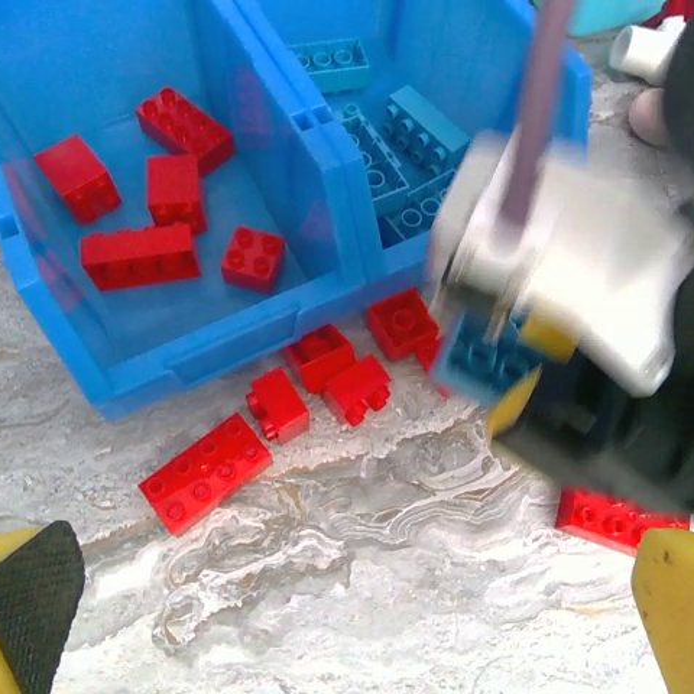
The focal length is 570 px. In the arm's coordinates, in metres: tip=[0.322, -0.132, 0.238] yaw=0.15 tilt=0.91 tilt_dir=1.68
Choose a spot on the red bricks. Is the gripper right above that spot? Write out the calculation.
Red bricks: pixel (204, 473)
Spot straight below the gripper: (331, 606)
Error right in the image: about -0.067 m
Error up in the image: about 0.063 m
Image right, in the arm's axes = (cos(yaw), sin(yaw)) = (cos(0.15), sin(0.15)) = (0.989, 0.149)
Image up, in the arm's axes = (-sin(yaw), cos(yaw)) = (-0.149, 0.989)
Move = error right * image right + error up * image up = -0.067 * (0.989, 0.149) + 0.063 * (-0.149, 0.989) = (-0.076, 0.052) m
Target = tip + move = (0.322, -0.132) + (-0.076, 0.052) = (0.246, -0.080) m
Length of the move = sqrt((-0.076)^2 + 0.052^2) = 0.092 m
Lined up (within 0.02 m)? 0.092 >= 0.02, so no
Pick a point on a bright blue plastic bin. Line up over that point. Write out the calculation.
Bright blue plastic bin: pixel (213, 354)
Spot straight below the gripper: (331, 606)
Error right in the image: about -0.063 m
Error up in the image: about 0.118 m
Image right, in the arm's axes = (cos(yaw), sin(yaw)) = (cos(0.15), sin(0.15)) = (0.989, 0.149)
Image up, in the arm's axes = (-sin(yaw), cos(yaw)) = (-0.149, 0.989)
Move = error right * image right + error up * image up = -0.063 * (0.989, 0.149) + 0.118 * (-0.149, 0.989) = (-0.080, 0.107) m
Target = tip + move = (0.322, -0.132) + (-0.080, 0.107) = (0.242, -0.025) m
Length of the move = sqrt((-0.080)^2 + 0.107^2) = 0.134 m
Lined up before the move (within 0.02 m)? 0.134 >= 0.02, so no
